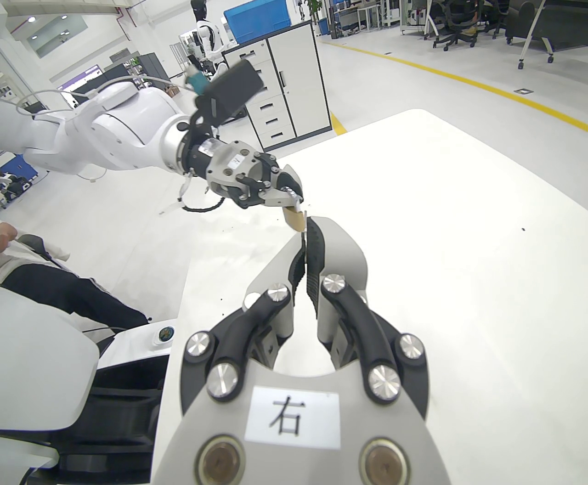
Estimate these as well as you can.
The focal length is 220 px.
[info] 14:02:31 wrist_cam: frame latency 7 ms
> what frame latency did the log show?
the log showed a frame latency of 7 ms.
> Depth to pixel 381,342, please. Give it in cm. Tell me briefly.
7 cm, roughly.
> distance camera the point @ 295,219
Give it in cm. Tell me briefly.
Close to 32 cm.
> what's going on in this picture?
a robot gripper reaches over a white table towards another robot arm's hand, which holds a small tan object, in a bright workspace with cabinets and chairs.
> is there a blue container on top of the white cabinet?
yes, there is.
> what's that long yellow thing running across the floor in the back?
it's a yellow line marked on the floor.
